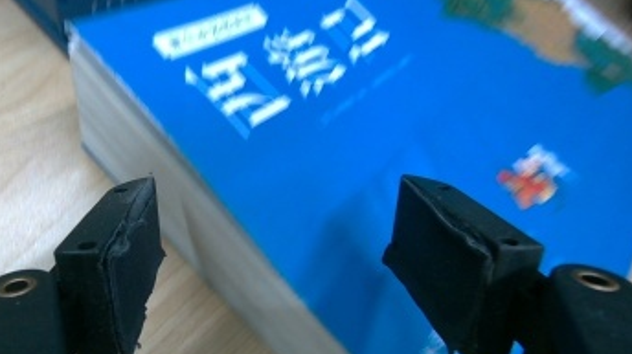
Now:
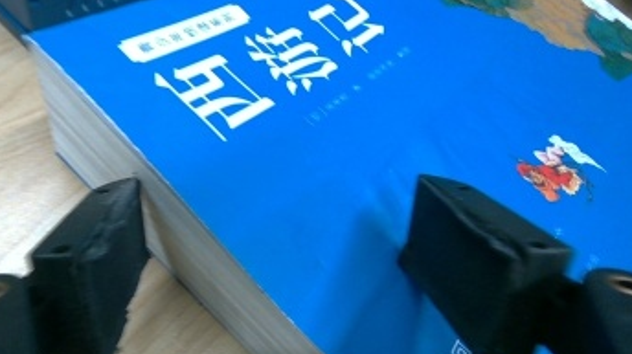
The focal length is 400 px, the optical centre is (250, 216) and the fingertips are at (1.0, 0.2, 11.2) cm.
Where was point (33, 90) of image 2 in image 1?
[59, 83]
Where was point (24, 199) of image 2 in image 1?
[54, 186]
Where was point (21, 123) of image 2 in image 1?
[47, 114]
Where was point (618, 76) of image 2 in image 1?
[601, 91]
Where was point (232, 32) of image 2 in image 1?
[252, 32]
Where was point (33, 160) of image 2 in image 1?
[61, 150]
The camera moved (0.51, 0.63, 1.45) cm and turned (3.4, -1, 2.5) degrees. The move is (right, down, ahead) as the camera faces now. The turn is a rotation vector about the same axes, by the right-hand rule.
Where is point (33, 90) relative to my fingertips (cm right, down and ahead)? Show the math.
In image 1: (59, 83)
Lens distortion: small
Without the rotation = (59, 83) rotated by (-3.4, 1, -2.5) degrees = (66, 118)
Shift in x = 66 - 33 = 33 px
Pixels from centre = 66 - 250 = -184 px
Depth = (focal length · move right - pixels from centre · move ahead) / shift = (400 · 0.51 - (-184) · 1.45) / 33 = (204 - (-266.8)) / 33 = 470.8 / 33 = 14.3 cm
Right of the camera = (x - centre x) · depth / focal length = (33 - 250) · 14.3 / 400 = -7.8 cm
Down from the camera = (y - centre y) · depth / focal length = (90 - 216) · 14.3 / 400 = -4.5 cm
Offset = (right, down, depth) - fingertips = (-7.8, -4.5, 14.3) - (1.0, 0.2, 11.2) = (-8.8, -4.7, 3.1) cm
Would closing now pinch that exact spot? no
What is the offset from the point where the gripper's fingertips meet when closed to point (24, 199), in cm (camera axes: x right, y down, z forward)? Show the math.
In image 1: (54, 186)
Lens distortion: small
Without the rotation = (54, 186) rotated by (-3.4, 1, -2.5) degrees = (62, 218)
Shift in x = 62 - 24 = 38 px
Pixels from centre = 62 - 250 = -188 px
Depth = (focal length · move right - pixels from centre · move ahead) / shift = (400 · 0.51 - (-188) · 1.45) / 38 = (204 - (-272.6)) / 38 = 476.6 / 38 = 12.5 cm
Right of the camera = (x - centre x) · depth / focal length = (24 - 250) · 12.5 / 400 = -7.1 cm
Down from the camera = (y - centre y) · depth / focal length = (199 - 216) · 12.5 / 400 = -0.5 cm
Offset = (right, down, depth) - fingertips = (-7.1, -0.5, 12.5) - (1.0, 0.2, 11.2) = (-8.1, -0.7, 1.3) cm
Would closing now pinch that exact spot? no
